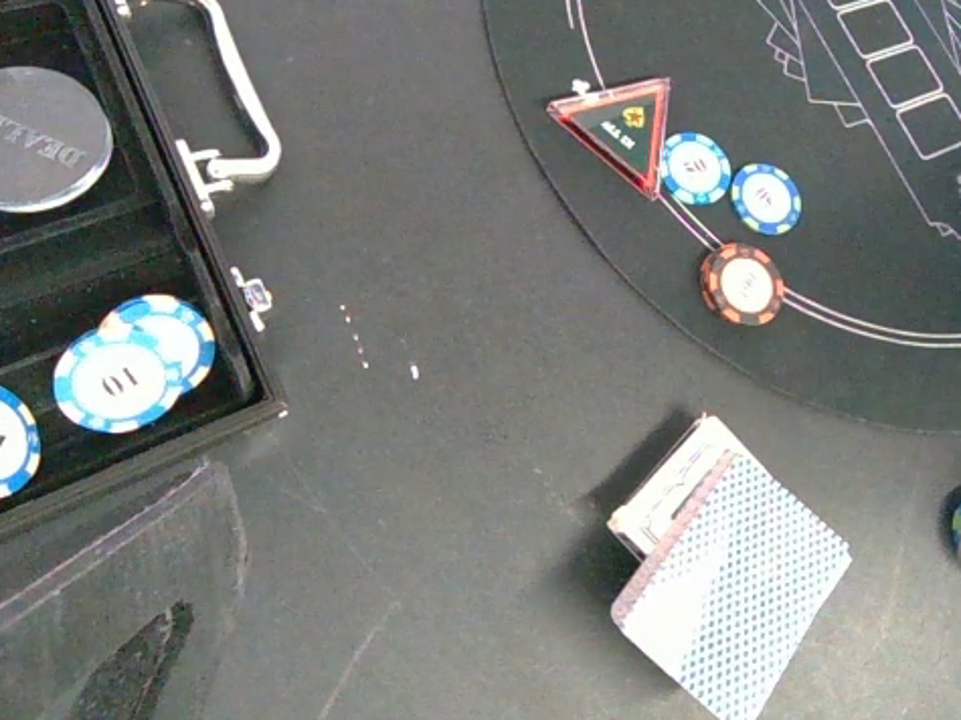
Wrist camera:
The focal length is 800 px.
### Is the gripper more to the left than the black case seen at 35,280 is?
No.

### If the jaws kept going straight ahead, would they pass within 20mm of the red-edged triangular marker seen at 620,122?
No.

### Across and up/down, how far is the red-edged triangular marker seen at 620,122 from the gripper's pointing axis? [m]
In the gripper's own frame, pointing the fingers straight at the red-edged triangular marker seen at 620,122 calls for a shift of 0.007m to the right and 0.048m down.

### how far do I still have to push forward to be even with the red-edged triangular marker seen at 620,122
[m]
The approach depth from the fingertips to the red-edged triangular marker seen at 620,122 is about 0.321m.

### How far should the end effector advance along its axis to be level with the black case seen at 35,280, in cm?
The approach-axis offset between the TCP and the black case seen at 35,280 is 18.7cm.

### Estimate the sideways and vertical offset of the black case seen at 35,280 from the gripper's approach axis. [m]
The sideways and vertical offset from the gripper's axis to the black case seen at 35,280 is 0.216m to the left and 0.069m down.

